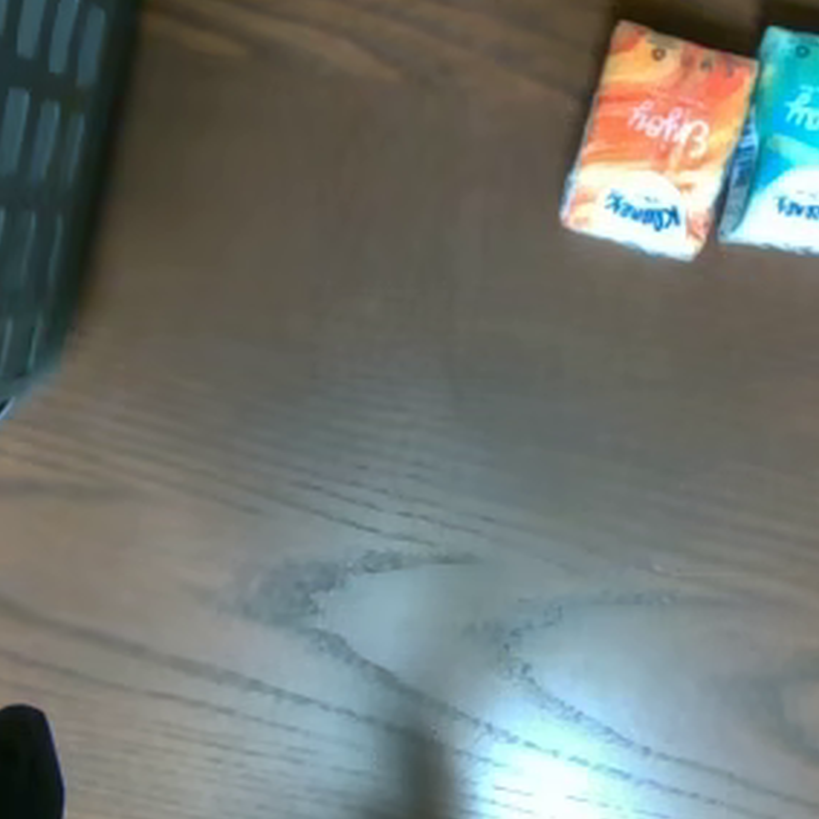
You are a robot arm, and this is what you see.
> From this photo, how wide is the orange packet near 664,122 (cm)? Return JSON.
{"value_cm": 5.2}
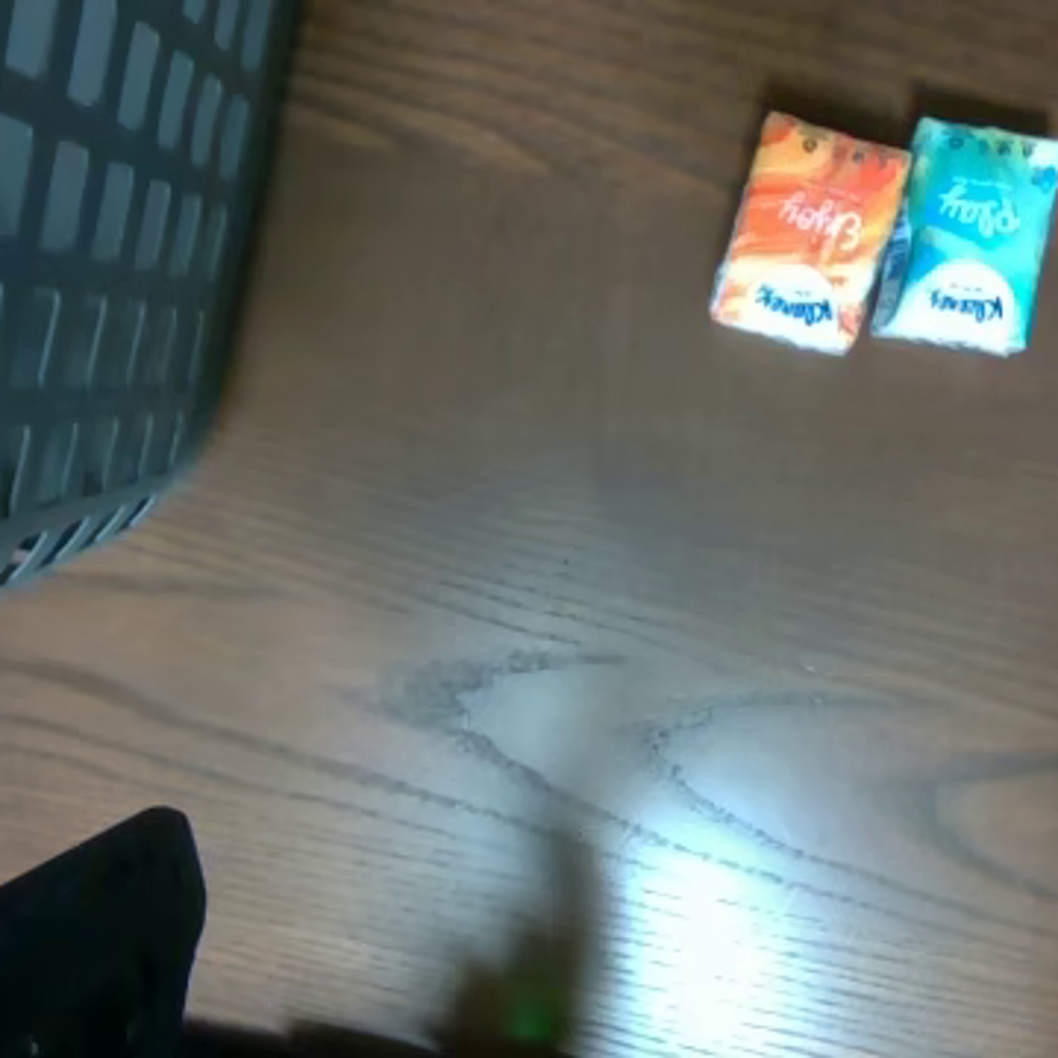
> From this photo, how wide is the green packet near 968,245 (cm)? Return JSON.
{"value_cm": 5.0}
